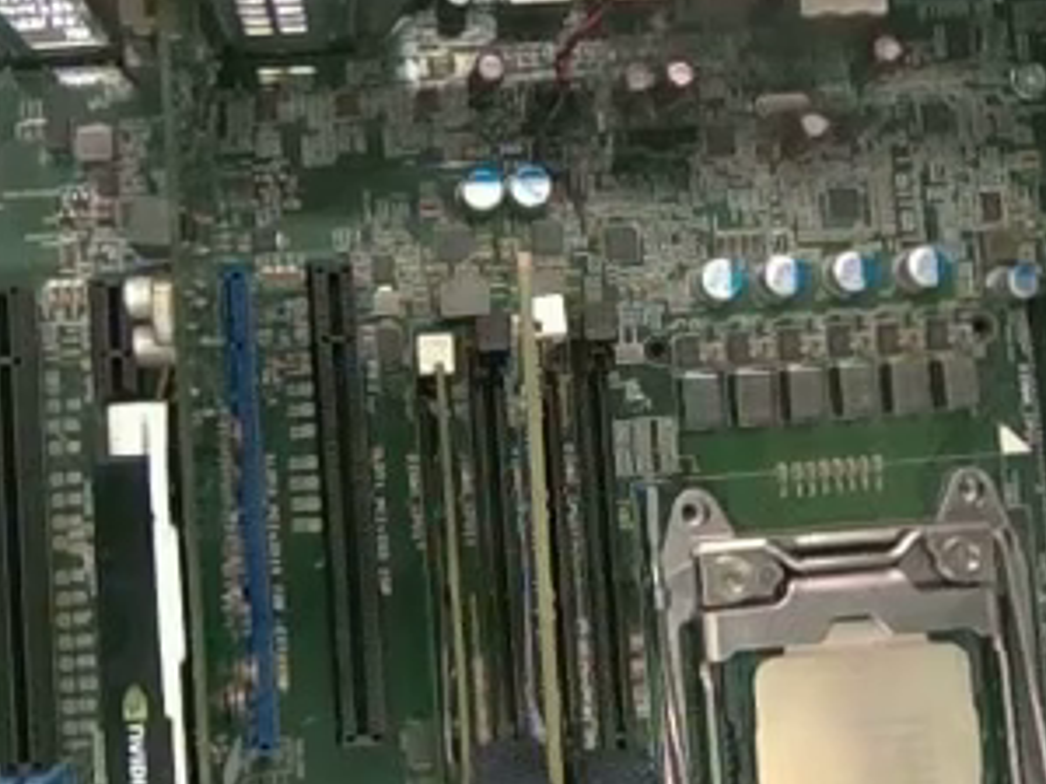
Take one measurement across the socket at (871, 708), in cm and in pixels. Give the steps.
Real size ≈ 7.4 cm
Edge pixels: (665, 722), (1042, 697)
Apparent size = sqrt((1042 - 665)^2 + (722 - 697)^2) = 378 px
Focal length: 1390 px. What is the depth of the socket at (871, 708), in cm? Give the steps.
Distance from the camera = focal length * real size / apparent size = 1390 * 7.4 / 378 = 27.2 cm
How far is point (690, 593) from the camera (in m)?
0.268
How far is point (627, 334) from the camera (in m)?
0.274
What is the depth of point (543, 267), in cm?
27.2
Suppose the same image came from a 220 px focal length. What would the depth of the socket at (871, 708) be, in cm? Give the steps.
Distance from the camera = focal length * real size / apparent size = 220 * 7.4 / 378 = 4.3 cm
